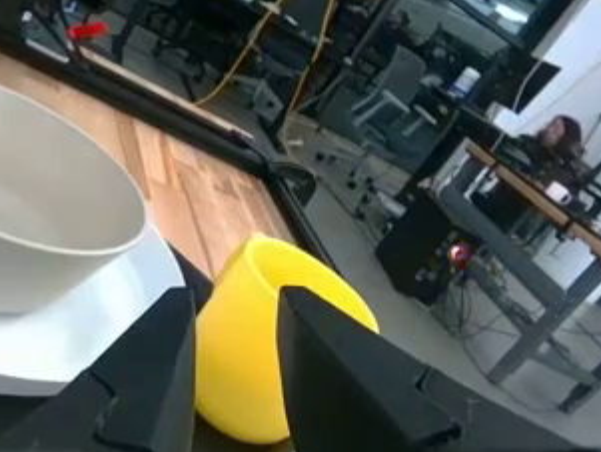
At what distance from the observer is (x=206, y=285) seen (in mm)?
492

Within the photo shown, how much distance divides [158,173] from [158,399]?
0.593 metres

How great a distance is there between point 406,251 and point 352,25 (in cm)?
196.1

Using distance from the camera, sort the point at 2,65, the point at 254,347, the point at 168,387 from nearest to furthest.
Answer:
the point at 168,387 → the point at 254,347 → the point at 2,65

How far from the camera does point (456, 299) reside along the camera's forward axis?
12.492 feet

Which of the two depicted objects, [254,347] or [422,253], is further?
[422,253]

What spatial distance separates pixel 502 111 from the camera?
4.365m

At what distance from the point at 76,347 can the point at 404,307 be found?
10.659ft

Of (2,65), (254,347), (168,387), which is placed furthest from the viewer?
(2,65)

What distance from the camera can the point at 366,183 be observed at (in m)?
4.688

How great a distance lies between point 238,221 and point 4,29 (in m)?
0.326

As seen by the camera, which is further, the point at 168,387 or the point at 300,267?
the point at 300,267

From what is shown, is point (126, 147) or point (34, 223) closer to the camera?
point (34, 223)

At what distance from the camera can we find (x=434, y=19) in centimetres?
508.6

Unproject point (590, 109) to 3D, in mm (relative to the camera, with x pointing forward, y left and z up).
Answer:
(5154, -2080, 860)

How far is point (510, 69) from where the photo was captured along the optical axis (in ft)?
14.697

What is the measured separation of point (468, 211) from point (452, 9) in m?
2.011

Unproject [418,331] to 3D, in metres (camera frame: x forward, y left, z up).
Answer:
(3.343, -0.557, -0.510)

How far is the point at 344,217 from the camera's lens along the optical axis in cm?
427.1

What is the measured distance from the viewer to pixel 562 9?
5356 millimetres

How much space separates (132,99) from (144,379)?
717 mm

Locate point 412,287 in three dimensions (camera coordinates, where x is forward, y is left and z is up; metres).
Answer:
(3.686, -0.583, -0.326)

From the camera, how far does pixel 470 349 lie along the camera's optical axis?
11.735 ft
